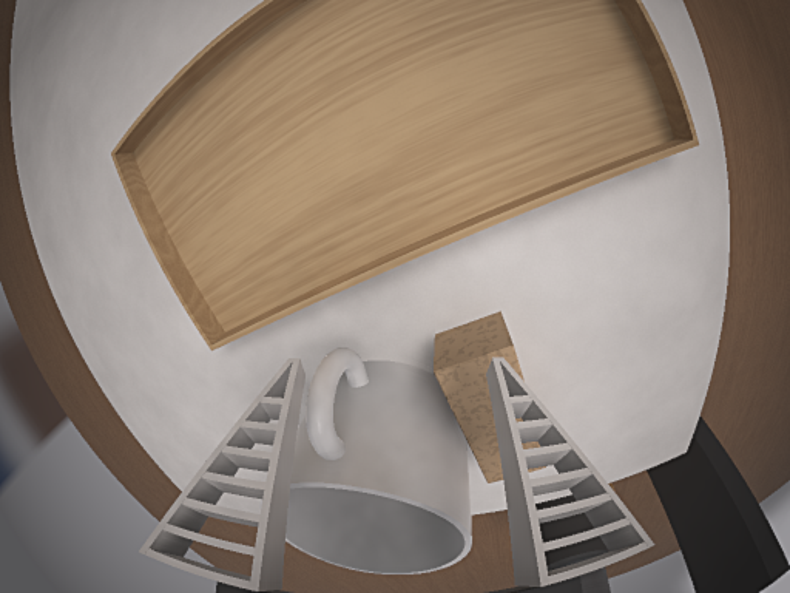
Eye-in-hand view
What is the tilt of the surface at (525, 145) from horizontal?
0 degrees

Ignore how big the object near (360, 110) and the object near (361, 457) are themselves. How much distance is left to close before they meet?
2.2 cm

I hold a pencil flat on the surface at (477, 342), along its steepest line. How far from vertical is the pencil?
0 degrees

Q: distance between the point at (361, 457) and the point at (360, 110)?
13.8 cm

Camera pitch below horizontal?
66 degrees

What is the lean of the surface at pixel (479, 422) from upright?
90 degrees

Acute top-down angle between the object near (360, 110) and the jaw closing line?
27 degrees

